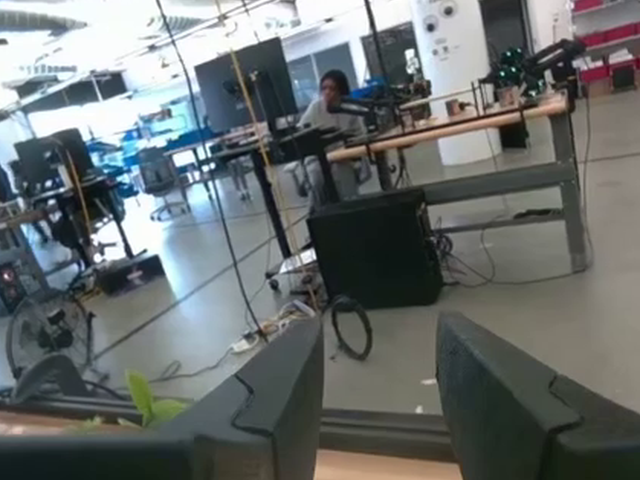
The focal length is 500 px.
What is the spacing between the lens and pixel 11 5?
4.886m

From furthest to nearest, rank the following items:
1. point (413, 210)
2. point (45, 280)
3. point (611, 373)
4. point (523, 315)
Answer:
point (45, 280) > point (413, 210) > point (523, 315) > point (611, 373)

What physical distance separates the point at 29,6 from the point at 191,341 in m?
4.043

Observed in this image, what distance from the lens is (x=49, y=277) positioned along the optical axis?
184.20 inches

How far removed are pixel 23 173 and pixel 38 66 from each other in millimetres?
1302

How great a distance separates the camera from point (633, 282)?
2.213m

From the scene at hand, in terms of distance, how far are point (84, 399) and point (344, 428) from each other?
0.377 m

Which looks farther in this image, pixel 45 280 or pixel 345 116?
pixel 45 280

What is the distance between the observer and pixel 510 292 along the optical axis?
244.1 centimetres

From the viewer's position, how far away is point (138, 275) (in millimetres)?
4567

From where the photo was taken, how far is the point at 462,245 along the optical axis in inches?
126.09

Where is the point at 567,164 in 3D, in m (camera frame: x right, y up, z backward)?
(1.221, 0.372, -2.388)

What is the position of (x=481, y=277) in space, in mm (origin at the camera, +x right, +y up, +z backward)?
(898, -208, -2699)

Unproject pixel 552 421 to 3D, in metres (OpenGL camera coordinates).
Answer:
(0.029, -0.023, -0.060)

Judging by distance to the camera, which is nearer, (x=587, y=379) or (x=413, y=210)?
(x=587, y=379)

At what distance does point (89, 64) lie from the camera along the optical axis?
207.05 inches

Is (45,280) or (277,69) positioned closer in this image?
(277,69)

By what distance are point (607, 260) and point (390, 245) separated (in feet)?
3.646

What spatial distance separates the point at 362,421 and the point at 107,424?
0.329m

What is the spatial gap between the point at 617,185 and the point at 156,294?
360.8cm

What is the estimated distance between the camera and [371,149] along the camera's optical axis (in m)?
2.769

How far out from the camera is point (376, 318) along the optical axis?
2636 mm

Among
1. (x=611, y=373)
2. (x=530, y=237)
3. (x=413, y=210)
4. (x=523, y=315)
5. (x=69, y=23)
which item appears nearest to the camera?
(x=611, y=373)
